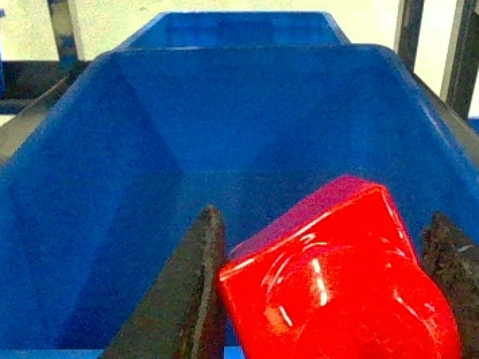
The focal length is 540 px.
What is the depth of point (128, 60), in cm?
61.6
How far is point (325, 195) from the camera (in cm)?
9.0
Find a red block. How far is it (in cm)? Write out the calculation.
Location: (346, 329)
Edges: (243, 350), (430, 281)
Apparent span = √((430 - 243)² + (350 - 281)²) = 199 px
True span ≈ 2.8 cm
Distance from the camera = focal length · true span / apparent span = 540 · 2.8 / 199 = 7.6 cm
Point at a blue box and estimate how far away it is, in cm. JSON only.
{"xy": [176, 29], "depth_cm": 102.8}
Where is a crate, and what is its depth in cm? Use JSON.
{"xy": [34, 278], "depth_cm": 38.0}
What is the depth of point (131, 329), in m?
0.070
